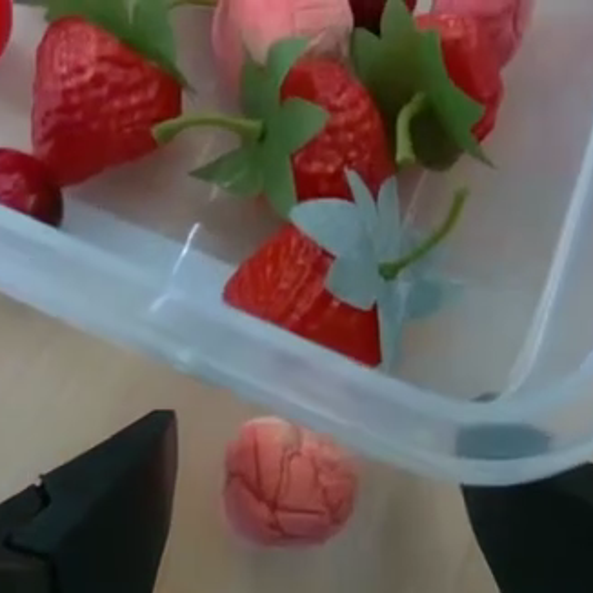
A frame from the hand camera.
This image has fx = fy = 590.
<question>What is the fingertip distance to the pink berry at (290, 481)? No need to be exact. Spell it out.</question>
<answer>one centimetre</answer>
